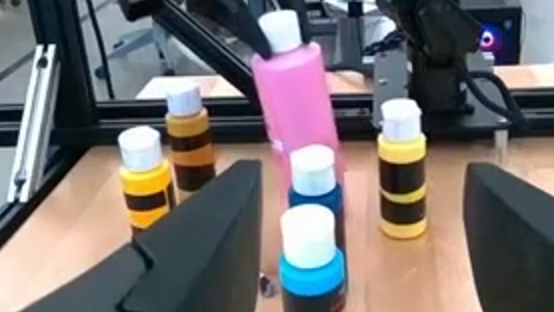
the pink paint bottle at (x=295, y=95) distance to camera: 43.6 centimetres
the pink paint bottle at (x=295, y=95) ↔ the surface at (x=59, y=51) distance: 29.7 centimetres
the surface at (x=75, y=93) distance from lens: 64.5 centimetres
farther object (the surface at (x=407, y=247) | the surface at (x=59, y=215)): the surface at (x=59, y=215)
how much farther the surface at (x=1, y=101) is than the surface at (x=403, y=211): 257.7 centimetres
